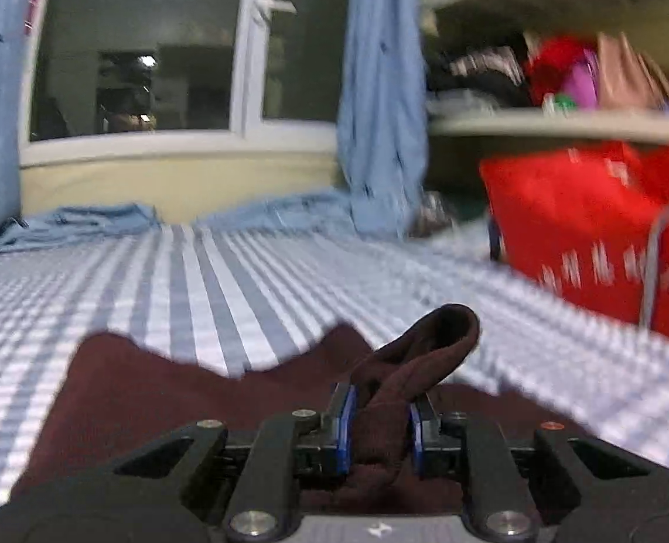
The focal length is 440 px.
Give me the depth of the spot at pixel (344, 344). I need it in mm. 387 mm.
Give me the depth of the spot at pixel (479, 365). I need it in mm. 464 mm.
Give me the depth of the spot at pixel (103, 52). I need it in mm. 1252 mm.
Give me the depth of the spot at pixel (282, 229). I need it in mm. 1267 mm.
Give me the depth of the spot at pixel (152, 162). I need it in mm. 1329 mm.
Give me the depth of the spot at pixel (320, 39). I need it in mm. 1506 mm.
